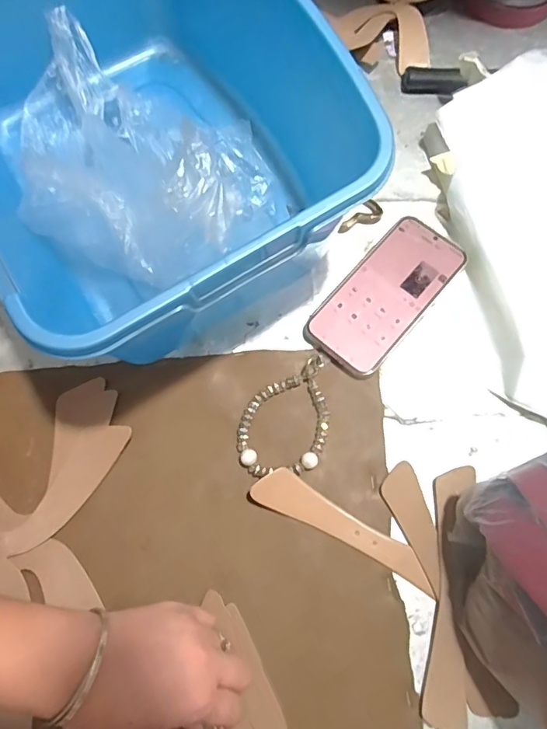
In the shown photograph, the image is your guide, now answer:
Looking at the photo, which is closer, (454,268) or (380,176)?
(380,176)

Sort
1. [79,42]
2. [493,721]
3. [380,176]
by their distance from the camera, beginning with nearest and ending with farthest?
[380,176], [493,721], [79,42]

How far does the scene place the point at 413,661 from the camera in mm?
364

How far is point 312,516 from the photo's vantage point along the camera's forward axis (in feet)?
1.256

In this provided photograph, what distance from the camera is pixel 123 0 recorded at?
46.1 cm

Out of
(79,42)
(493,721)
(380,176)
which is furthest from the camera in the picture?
(79,42)

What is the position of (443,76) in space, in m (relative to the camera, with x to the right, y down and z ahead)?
(0.177, -0.301, 0.492)

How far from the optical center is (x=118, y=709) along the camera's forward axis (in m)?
0.272

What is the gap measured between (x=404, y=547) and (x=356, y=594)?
2.11 inches

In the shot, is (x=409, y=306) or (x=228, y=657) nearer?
(x=228, y=657)

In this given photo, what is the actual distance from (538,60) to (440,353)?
30.9cm

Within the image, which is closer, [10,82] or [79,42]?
[79,42]

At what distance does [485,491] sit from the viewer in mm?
341

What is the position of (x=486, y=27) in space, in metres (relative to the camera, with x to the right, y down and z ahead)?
(0.239, -0.378, 0.528)

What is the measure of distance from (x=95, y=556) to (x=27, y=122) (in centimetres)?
42.1

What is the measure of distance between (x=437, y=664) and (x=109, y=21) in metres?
0.658

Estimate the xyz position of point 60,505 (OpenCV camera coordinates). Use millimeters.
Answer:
(-172, 114, 380)

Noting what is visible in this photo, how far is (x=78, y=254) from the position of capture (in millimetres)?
424

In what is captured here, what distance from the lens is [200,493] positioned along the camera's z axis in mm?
395

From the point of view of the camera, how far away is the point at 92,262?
42.9 centimetres

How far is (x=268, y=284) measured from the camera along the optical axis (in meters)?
0.420

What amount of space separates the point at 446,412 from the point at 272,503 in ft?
0.561

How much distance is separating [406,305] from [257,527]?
0.231m
